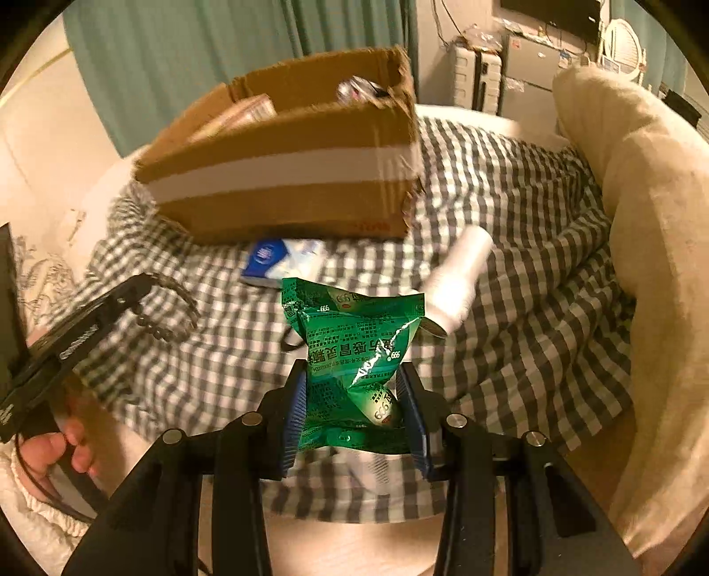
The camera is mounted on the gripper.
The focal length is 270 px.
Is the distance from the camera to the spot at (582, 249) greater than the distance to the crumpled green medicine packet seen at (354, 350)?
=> Yes.
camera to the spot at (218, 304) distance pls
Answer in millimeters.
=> Around 250mm.
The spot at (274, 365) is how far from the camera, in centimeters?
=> Around 21.7cm.
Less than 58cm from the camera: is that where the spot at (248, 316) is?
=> Yes.
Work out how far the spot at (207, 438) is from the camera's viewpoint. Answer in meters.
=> Around 0.068m.
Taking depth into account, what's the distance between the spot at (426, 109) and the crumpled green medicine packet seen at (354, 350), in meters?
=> Around 0.442m.
